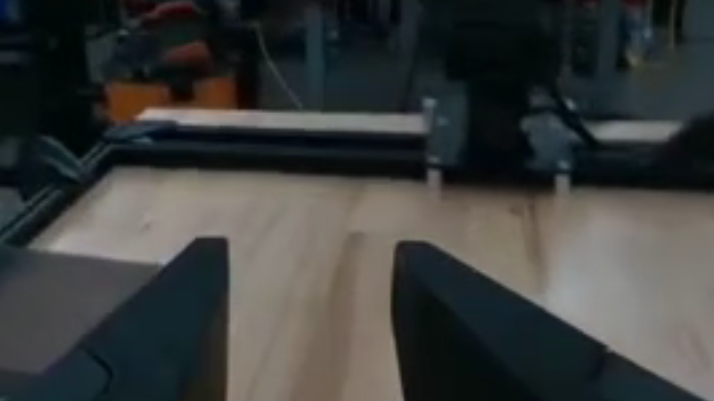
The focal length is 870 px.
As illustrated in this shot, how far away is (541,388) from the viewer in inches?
2.83

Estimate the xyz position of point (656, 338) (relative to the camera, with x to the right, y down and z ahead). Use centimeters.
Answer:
(17.8, 8.2, 55.5)

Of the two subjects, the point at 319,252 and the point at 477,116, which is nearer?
the point at 319,252

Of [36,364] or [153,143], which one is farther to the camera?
[153,143]

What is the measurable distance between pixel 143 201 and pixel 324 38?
2.577 metres

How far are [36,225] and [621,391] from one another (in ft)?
2.203

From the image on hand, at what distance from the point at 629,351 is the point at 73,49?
289.8 centimetres

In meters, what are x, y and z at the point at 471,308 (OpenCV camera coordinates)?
(0.011, 0.010, 0.088)

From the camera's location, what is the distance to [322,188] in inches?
30.63

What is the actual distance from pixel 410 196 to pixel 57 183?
310 mm

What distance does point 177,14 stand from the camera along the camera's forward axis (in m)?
2.843

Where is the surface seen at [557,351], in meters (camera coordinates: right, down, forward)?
(0.017, 0.013, 0.079)

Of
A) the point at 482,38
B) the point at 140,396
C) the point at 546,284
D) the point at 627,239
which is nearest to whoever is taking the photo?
the point at 140,396

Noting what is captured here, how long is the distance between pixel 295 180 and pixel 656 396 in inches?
28.53

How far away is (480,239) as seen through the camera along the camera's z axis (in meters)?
0.679

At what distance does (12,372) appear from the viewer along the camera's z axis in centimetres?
50.4

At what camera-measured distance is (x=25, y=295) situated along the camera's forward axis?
49.1 centimetres

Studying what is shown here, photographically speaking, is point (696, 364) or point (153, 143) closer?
point (696, 364)

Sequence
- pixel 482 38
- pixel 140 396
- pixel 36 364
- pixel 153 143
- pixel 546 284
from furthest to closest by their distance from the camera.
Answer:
pixel 153 143, pixel 482 38, pixel 546 284, pixel 36 364, pixel 140 396

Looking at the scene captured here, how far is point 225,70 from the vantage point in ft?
9.229

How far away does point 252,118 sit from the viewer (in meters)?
0.942

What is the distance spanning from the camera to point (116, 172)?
812mm

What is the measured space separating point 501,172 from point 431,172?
60 millimetres
